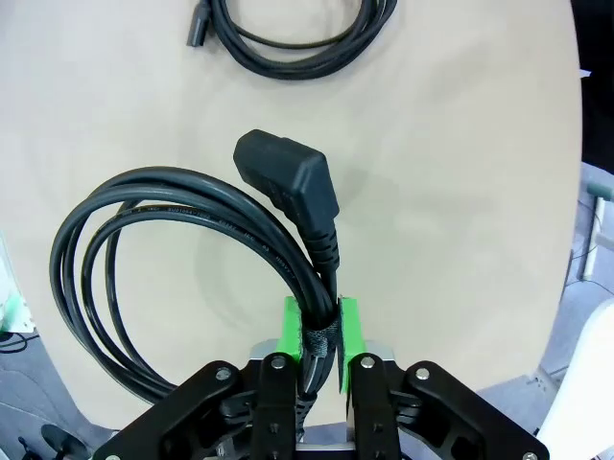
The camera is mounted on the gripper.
distance from camera to the point at (138, 242) (centimeters) = 26.8
the angled plug at (288, 172) camera depth (centimeters) = 10.6
which nearer the point at (556, 138) vs the point at (43, 108) = point at (43, 108)
the point at (390, 380) depth value (centimeters) = 10.2
